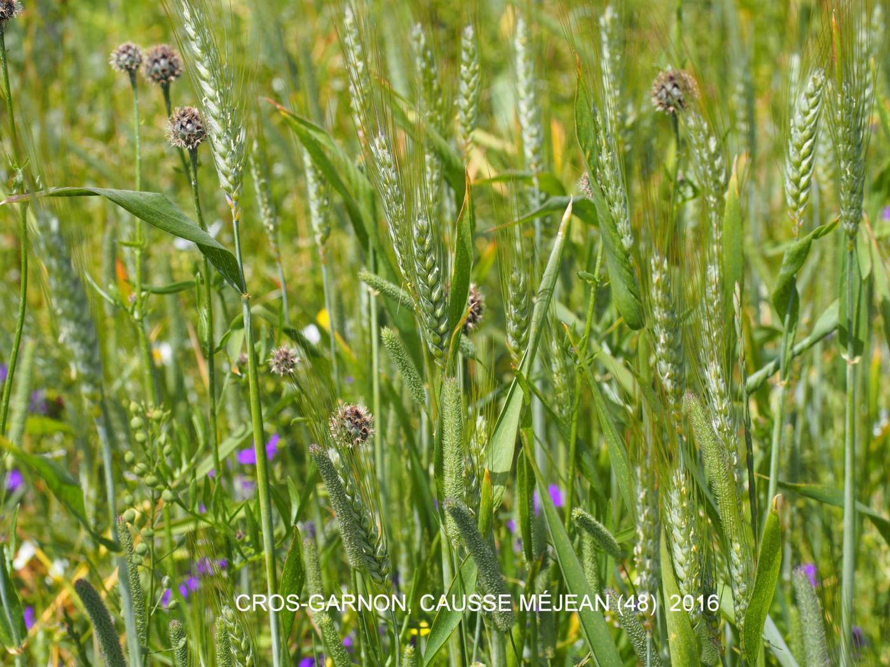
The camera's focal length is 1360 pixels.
Do you think the plant stem seen at (x=140, y=259) or the green leaf seen at (x=515, y=393) is closer to the camera? -> The green leaf
Camera distance of the slender stalk seen at (x=847, y=469)? -> About 58.1 centimetres
Camera-to-spot at pixel (x=415, y=208) range? -> About 51.6 centimetres
What's the camera depth reading for the spot at pixel (x=195, y=32)? -> About 52.0 centimetres
